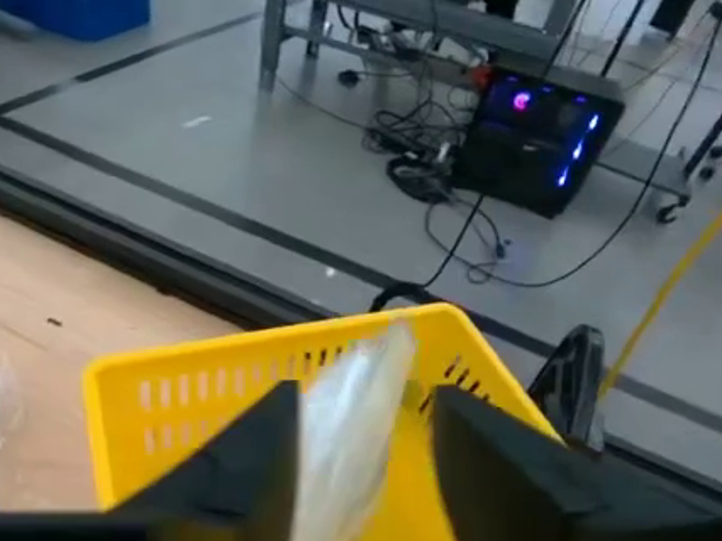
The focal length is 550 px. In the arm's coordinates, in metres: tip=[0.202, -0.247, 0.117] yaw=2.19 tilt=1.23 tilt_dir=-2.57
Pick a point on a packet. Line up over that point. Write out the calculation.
Packet: pixel (341, 431)
Going straight down, the gripper lands at: (345, 457)
Offset right in the image ≈ -0.001 m
Offset up in the image ≈ 0.006 m
Image right, in the arm's axes = (cos(yaw), sin(yaw)) = (cos(2.19), sin(2.19)) = (-0.580, 0.814)
Image up, in the arm's axes = (-sin(yaw), cos(yaw)) = (-0.814, -0.580)
Move = offset right · image right + offset up · image up = -0.001 · (-0.580, 0.814) + 0.006 · (-0.814, -0.580) = (-0.004, -0.004) m
Goal = tip + move = (0.202, -0.247) + (-0.004, -0.004) = (0.198, -0.251) m
Distance to move = √((-0.004)² + (-0.004)²) = 0.006 m
Lined up already (within 0.02 m)? 0.006 < 0.02, so yes
